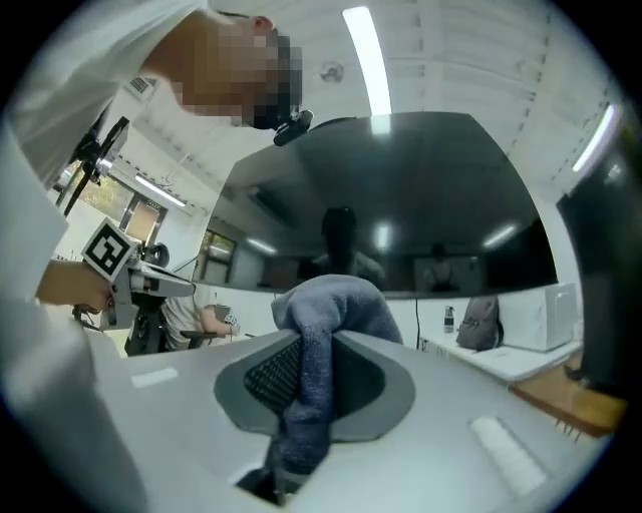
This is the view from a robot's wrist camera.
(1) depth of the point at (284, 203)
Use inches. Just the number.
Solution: 13.9
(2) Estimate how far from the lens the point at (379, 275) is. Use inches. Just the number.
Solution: 9.0
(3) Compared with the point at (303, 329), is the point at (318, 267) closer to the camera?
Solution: nope
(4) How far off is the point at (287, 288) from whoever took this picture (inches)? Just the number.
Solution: 10.7
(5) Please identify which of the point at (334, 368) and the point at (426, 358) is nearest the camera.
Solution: point at (426, 358)
